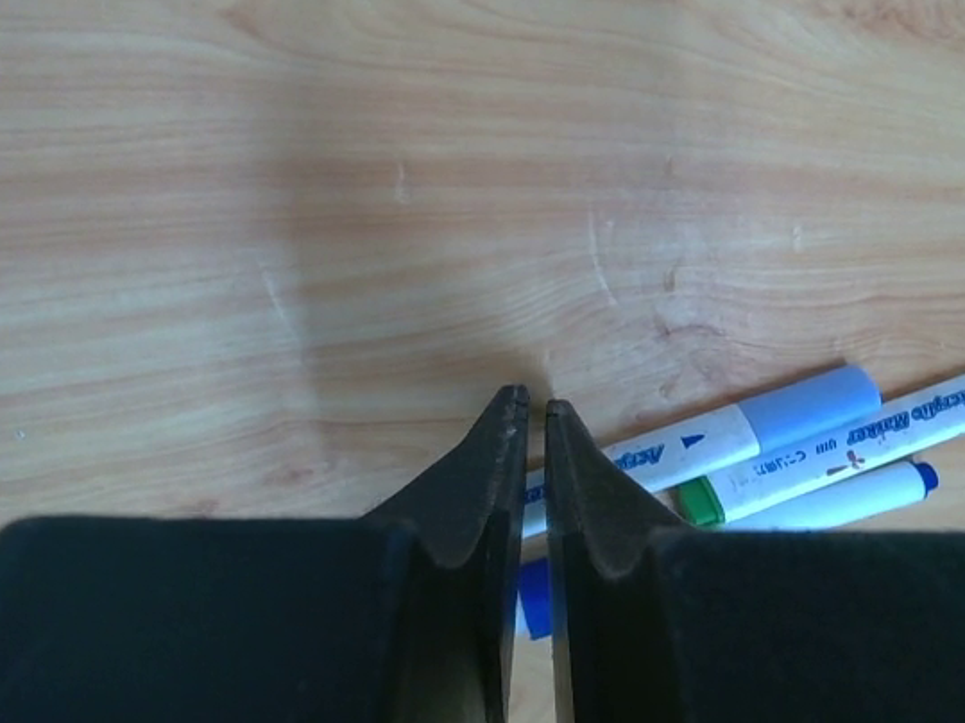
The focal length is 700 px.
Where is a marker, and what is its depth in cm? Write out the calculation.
Pixel: (951, 408)
Opposite edges: (886, 405), (905, 455)
Size in pixels = sqrt((905 - 886)**2 + (455 - 405)**2) = 53 px
Actual size ~ 1.2 cm
Distance from the camera = focal length * actual size / size in pixels = 700 * 1.2 / 53 = 15.8 cm
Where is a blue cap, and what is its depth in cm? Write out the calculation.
Pixel: (788, 414)
Opposite edges: (753, 426), (875, 384)
Size in pixels = sqrt((875 - 753)**2 + (426 - 384)**2) = 129 px
Actual size ~ 3.0 cm
Distance from the camera = focal length * actual size / size in pixels = 700 * 3.0 / 129 = 16.3 cm
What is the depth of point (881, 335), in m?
0.16
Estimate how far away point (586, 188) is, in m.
0.14
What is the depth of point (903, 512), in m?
0.18
